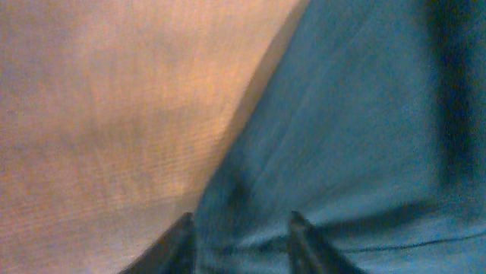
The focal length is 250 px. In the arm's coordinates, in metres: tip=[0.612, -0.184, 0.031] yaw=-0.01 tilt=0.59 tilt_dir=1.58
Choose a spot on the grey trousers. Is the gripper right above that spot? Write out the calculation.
Grey trousers: pixel (358, 151)
Spot straight below the gripper: (242, 211)
Offset right in the image ≈ 0.062 m
Offset up in the image ≈ 0.032 m
Image right, in the arm's axes = (cos(yaw), sin(yaw)) = (cos(-0.01), sin(-0.01)) = (1.000, -0.010)
Image up, in the arm's axes = (-sin(yaw), cos(yaw)) = (0.010, 1.000)
Move = offset right × image right + offset up × image up = 0.062 × (1.000, -0.010) + 0.032 × (0.010, 1.000) = (0.062, 0.031) m
Goal = tip + move = (0.612, -0.184) + (0.062, 0.031) = (0.674, -0.153) m
Length of the move = √(0.062² + 0.031²) = 0.069 m
Lined up (within 0.02 m)? 0.069 ≥ 0.02, so no
